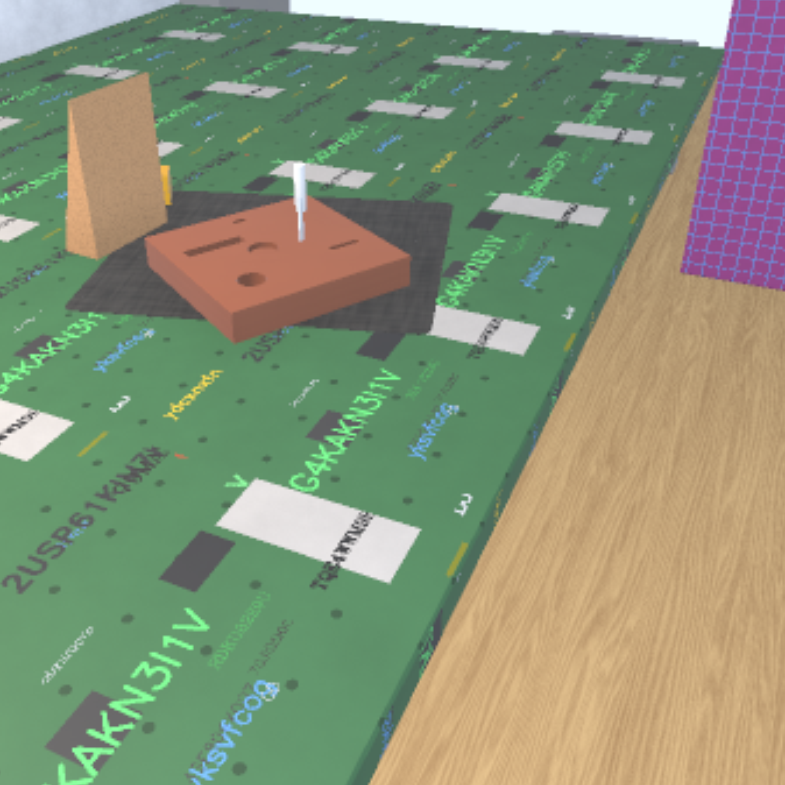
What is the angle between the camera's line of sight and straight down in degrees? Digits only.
56
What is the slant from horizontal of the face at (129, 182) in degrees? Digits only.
90
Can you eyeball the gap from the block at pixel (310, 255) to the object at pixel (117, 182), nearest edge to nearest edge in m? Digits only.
0.053
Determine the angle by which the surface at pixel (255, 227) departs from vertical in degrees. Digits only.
89
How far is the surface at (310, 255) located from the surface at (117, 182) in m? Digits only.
0.216
